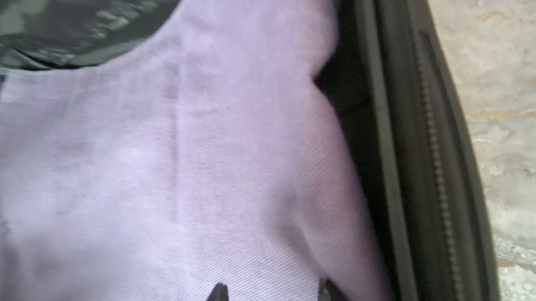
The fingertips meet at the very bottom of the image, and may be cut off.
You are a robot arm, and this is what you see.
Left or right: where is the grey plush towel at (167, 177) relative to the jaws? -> Left.
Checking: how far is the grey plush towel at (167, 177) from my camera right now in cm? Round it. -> About 16 cm.
